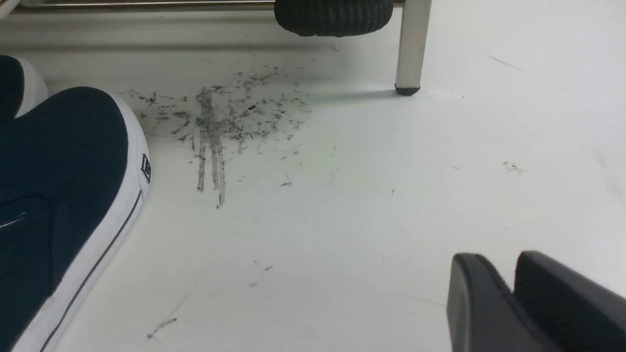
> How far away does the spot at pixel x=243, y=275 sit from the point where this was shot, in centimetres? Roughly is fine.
29 cm.
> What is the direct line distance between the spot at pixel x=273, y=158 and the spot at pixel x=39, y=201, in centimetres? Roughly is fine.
17 cm.
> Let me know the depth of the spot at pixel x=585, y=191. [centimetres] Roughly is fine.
31 cm.
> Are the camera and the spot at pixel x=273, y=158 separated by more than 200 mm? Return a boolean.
True
